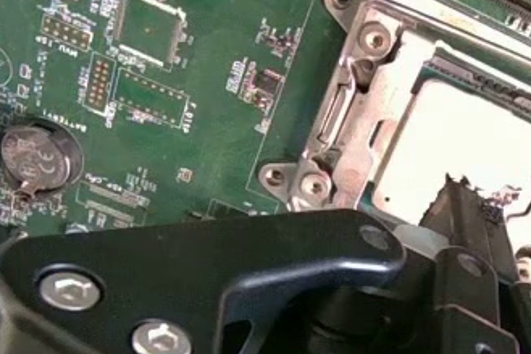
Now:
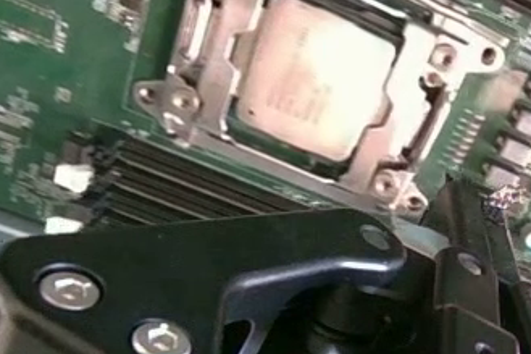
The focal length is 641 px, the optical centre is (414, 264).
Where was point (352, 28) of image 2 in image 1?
[505, 115]
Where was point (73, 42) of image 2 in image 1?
[200, 123]
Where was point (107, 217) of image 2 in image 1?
hidden
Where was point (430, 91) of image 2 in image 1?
out of view
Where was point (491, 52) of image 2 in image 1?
out of view
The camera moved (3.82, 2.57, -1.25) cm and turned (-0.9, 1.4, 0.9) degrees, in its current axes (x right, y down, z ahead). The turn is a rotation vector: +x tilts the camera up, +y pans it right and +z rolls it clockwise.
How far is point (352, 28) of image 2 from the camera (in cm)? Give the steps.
In image 1: (505, 115)
Lens distortion: small
With the camera's turn undone = (505, 115) rotated by (0.9, -1.4, -0.9) degrees = (487, 104)
Disparity in x = 487 - 352 = 135 px
Pixels from centre = 487 - 414 = 73 px
Depth = (focal length * move right - pixels from centre * move ahead) / disparity = (641 * 3.82 - 73 * (-1.25)) / 135 = (2448.62 - (-91.25)) / 135 = 2539.87 / 135 = 18.8 cm
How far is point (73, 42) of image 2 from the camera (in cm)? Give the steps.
In image 1: (200, 123)
Lens distortion: small
With the camera's turn undone = (200, 123) rotated by (0.9, -1.4, -0.9) degrees = (179, 115)
Disparity in x = 179 - 73 = 106 px
Pixels from centre = 179 - 414 = -235 px
Depth = (focal length * move right - pixels from centre * move ahead) / disparity = (641 * 3.82 - (-235) * (-1.25)) / 106 = (2448.62 - 293.75) / 106 = 2154.87 / 106 = 20.3 cm
